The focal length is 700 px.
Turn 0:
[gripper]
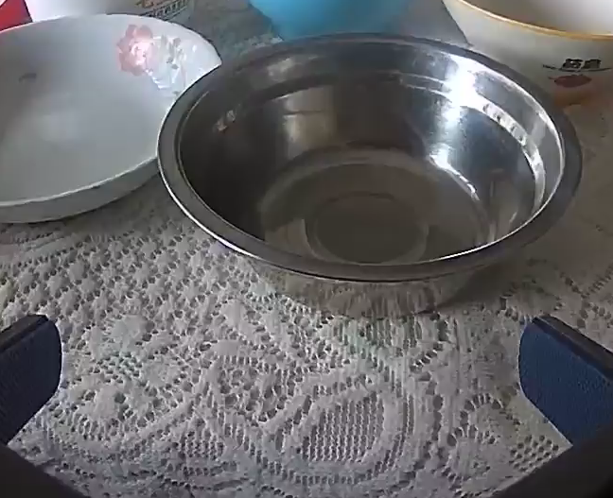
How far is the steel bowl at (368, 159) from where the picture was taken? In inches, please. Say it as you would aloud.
fourteen inches
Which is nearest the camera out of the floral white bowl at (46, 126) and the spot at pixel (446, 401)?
the spot at pixel (446, 401)
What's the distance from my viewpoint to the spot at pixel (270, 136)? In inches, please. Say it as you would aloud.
thirteen inches
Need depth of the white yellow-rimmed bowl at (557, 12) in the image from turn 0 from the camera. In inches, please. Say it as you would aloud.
seventeen inches
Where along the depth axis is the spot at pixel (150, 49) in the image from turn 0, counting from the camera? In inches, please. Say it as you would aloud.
sixteen inches
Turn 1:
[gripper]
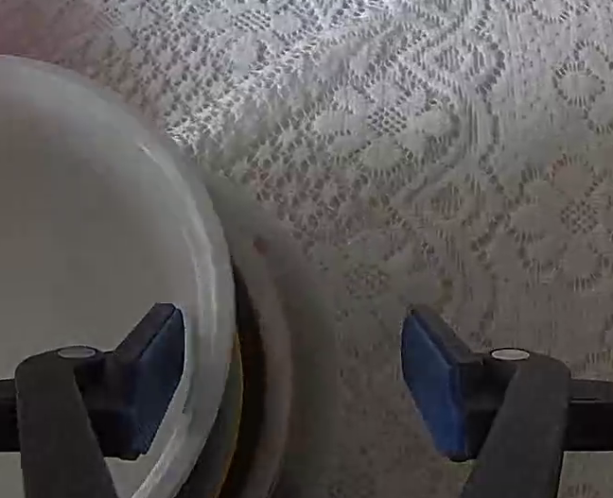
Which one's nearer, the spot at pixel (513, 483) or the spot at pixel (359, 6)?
the spot at pixel (513, 483)
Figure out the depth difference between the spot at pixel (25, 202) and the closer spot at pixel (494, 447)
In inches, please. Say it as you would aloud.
three inches
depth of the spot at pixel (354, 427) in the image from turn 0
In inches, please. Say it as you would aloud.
ten inches
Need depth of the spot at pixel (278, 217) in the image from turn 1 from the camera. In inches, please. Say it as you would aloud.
twelve inches
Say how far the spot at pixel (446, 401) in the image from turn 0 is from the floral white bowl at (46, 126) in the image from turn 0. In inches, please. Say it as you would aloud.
eleven inches
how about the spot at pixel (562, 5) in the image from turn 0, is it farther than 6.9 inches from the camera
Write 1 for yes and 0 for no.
1
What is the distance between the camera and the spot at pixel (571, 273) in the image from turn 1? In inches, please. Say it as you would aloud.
eleven inches
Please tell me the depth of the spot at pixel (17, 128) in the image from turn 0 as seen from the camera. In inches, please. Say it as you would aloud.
fifteen inches
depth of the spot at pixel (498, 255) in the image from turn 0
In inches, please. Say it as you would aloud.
nine inches
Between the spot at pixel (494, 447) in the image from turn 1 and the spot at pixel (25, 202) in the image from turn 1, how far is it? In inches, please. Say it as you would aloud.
five inches
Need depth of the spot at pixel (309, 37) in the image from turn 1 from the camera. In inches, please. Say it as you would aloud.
thirteen inches
